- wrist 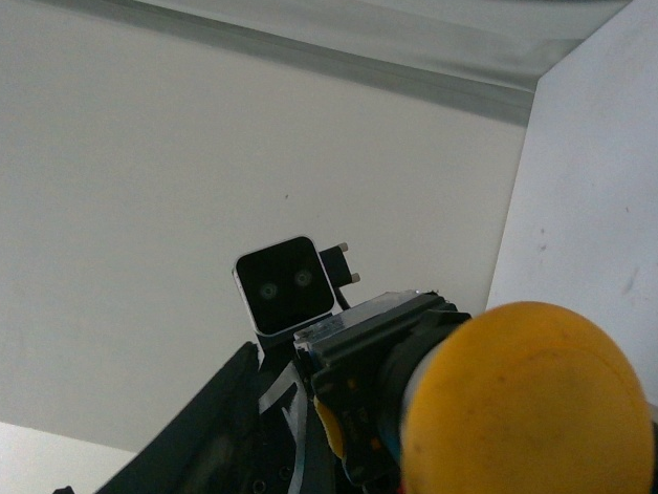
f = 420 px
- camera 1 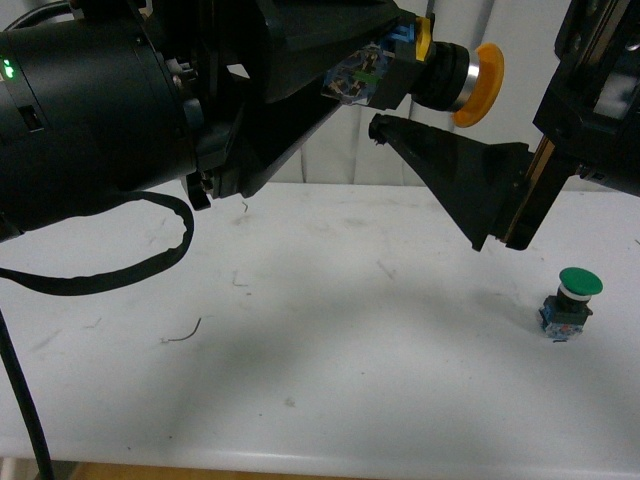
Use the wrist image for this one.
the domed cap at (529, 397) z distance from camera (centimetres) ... 6.2
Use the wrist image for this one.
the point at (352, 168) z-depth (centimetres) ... 77.9
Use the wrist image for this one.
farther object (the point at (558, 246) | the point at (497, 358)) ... point at (558, 246)
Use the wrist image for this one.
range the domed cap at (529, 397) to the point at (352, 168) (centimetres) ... 73.7
